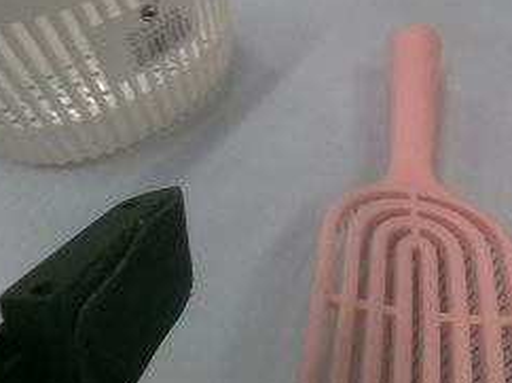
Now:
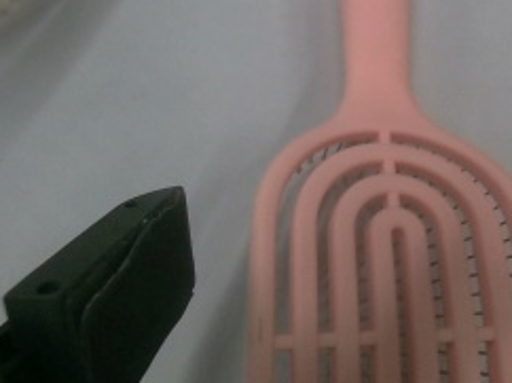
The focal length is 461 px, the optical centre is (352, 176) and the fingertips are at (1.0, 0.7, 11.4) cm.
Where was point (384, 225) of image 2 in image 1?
[407, 245]
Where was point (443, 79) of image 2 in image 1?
[463, 177]
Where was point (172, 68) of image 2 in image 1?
[273, 159]
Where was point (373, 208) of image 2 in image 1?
[400, 235]
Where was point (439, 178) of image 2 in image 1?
[448, 222]
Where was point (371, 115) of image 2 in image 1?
[404, 183]
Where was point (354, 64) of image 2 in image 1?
[395, 153]
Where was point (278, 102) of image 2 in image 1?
[341, 184]
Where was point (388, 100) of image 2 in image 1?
[417, 175]
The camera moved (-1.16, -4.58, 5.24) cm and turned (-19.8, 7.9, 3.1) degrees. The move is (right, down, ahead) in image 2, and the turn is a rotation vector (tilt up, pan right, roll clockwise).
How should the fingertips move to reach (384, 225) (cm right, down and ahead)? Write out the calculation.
Same point in image 1: (407, 245)
Lens distortion: small
Without the rotation = (407, 245) rotated by (19.8, -7.9, -3.1) degrees = (342, 83)
Parallax in y = 83 - 225 = -142 px
Pixels from centre = 83 - 176 = -93 px
Depth = (focal length * move down - pixels from centre * move ahead) / parallax = (461 * (-4.58) - (-93) * 5.24) / (-142) = (-2111.38 - (-487.32)) / (-142) = -1624.06 / (-142) = 11.4 cm
Right of the camera = (x - centre x) * depth / focal length = (384 - 352) * 11.4 / 461 = 0.8 cm
Down from the camera = (y - centre y) * depth / focal length = (225 - 176) * 11.4 / 461 = 1.2 cm
From the fingertips = (right, down, depth) - fingertips = (0.8, 1.2, 11.4) - (1.0, 0.7, 11.4) = (-0.2, 0.5, 0.0) cm
Would the fingertips close on that exact spot? yes
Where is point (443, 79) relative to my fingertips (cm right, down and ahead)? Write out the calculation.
Same point in image 1: (463, 177)
Lens distortion: small
Without the rotation = (463, 177) rotated by (19.8, -7.9, -3.1) degrees = (397, 8)
Parallax in y = 8 - 79 = -71 px
Pixels from centre = 8 - 176 = -168 px
Depth = (focal length * move down - pixels from centre * move ahead) / parallax = (461 * (-4.58) - (-168) * 5.24) / (-71) = (-2111.38 - (-880.32)) / (-71) = -1231.06 / (-71) = 17.3 cm
Right of the camera = (x - centre x) * depth / focal length = (443 - 352) * 17.3 / 461 = 3.4 cm
Down from the camera = (y - centre y) * depth / focal length = (79 - 176) * 17.3 / 461 = -3.6 cm
From the fingertips = (right, down, depth) - fingertips = (3.4, -3.6, 17.3) - (1.0, 0.7, 11.4) = (2.4, -4.3, 5.9) cm
Would the fingertips close on that exact spot? no
